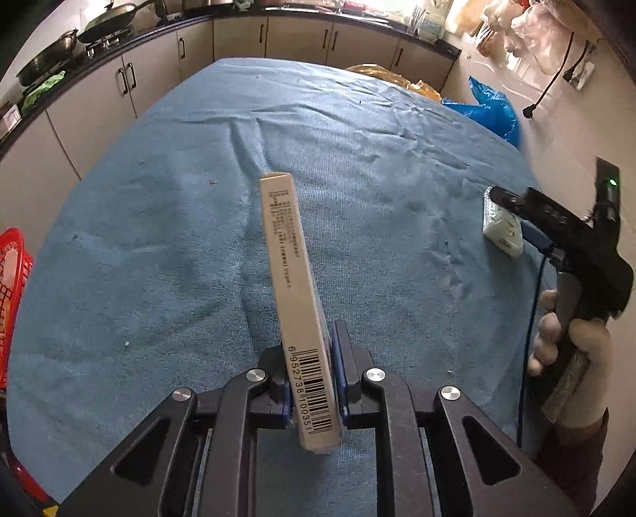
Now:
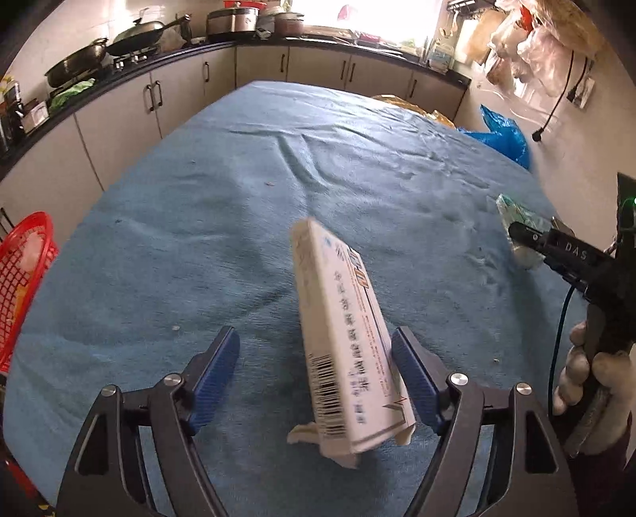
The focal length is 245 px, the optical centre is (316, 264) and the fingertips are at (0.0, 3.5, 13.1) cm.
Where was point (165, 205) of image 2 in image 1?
[113, 215]
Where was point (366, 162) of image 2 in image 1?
[323, 146]
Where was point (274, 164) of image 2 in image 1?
[222, 158]
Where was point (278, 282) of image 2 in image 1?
[211, 296]
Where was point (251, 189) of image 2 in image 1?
[193, 189]
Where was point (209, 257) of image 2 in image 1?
[150, 271]
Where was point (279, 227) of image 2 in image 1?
[217, 233]
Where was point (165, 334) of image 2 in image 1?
[118, 349]
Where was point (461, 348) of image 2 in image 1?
[410, 361]
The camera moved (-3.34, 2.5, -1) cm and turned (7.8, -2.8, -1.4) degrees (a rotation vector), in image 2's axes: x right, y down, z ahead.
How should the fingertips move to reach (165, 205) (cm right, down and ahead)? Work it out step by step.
Match in image 1: (113, 215)
Lens distortion: too large to triangulate
Depth ≈ 16.9 cm
Right of the camera ≈ -12.3 cm
Down from the camera ≈ -4.8 cm
Offset = (right, down, depth) - fingertips = (-12.3, -4.8, 16.9) - (0.0, 3.5, 13.1) = (-12.3, -8.3, 3.8) cm
Between the fingers? no
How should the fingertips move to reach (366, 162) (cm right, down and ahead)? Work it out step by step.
Match in image 1: (323, 146)
Lens distortion: too large to triangulate
Depth ≈ 24.5 cm
Right of the camera ≈ 5.4 cm
Down from the camera ≈ -11.1 cm
Offset = (right, down, depth) - fingertips = (5.4, -11.1, 24.5) - (0.0, 3.5, 13.1) = (5.4, -14.6, 11.4) cm
Between the fingers? no
